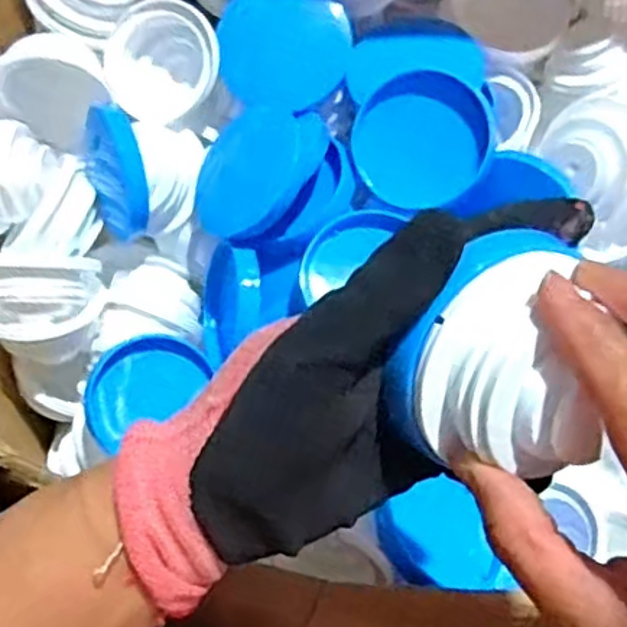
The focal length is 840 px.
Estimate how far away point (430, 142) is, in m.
0.482
